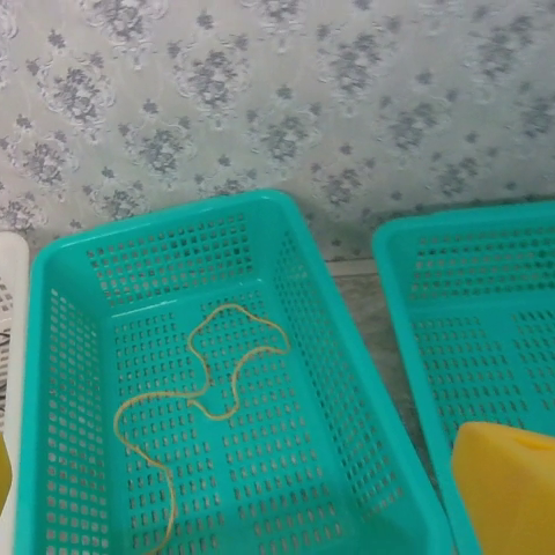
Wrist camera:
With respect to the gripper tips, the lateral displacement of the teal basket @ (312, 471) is 7.4 centimeters to the right.
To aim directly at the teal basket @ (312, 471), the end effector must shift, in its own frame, down.
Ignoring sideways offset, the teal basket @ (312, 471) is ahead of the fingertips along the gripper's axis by 20.8 centimeters.
